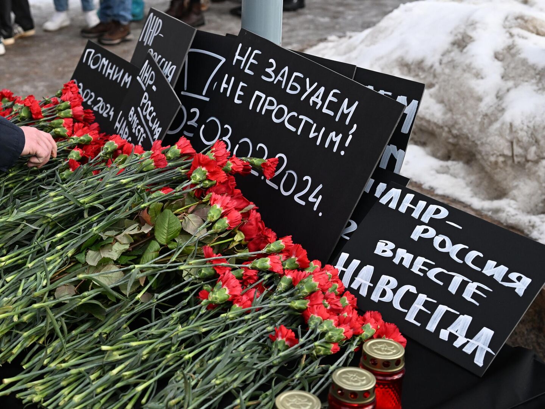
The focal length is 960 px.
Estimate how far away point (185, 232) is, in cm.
214.1
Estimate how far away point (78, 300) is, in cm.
198.7
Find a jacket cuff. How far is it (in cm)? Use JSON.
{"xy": [7, 145], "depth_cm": 231.5}
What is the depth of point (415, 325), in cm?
211.8
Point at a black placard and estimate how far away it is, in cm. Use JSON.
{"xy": [295, 137], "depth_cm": 239.1}
